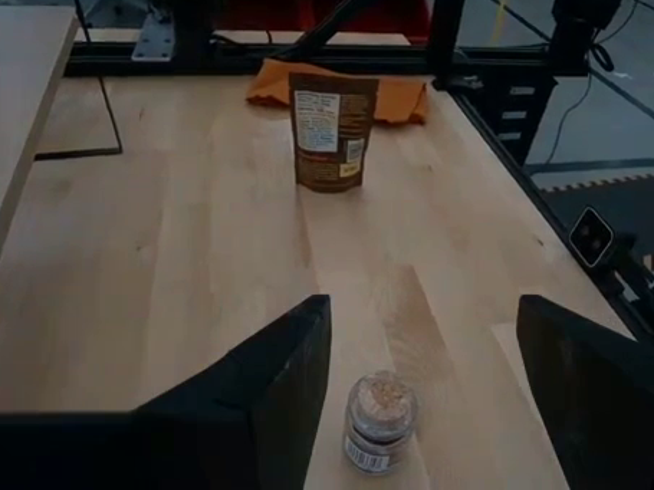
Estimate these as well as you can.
State the lateral offset of the small jar @ <380, 424> with respect to the gripper tips.
Roughly 1.3 cm to the left for the small jar @ <380, 424>.
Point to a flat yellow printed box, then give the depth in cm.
I can't see the flat yellow printed box here.
